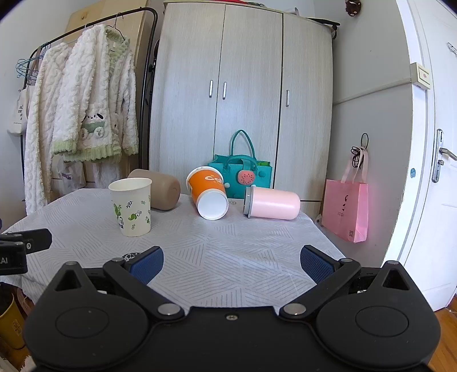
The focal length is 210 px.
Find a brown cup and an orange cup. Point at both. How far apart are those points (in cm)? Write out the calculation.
Brown cup: pixel (165, 189), depth: about 39.9 cm
Orange cup: pixel (205, 181), depth: about 42.5 cm
Offset across the image: about 7.7 cm
Depth offset = 42.5 - 39.9 = 2.6 cm
Distance = sqrt(offset across the image^2 + depth offset^2) = sqrt(7.7^2 + 2.6^2) = 8.1 cm
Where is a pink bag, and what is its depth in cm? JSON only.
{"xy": [345, 215], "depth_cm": 89.5}
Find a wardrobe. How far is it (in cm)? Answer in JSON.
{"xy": [254, 70], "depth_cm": 101.2}
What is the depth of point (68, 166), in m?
1.051
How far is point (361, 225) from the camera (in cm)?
80.0
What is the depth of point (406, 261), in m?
0.663
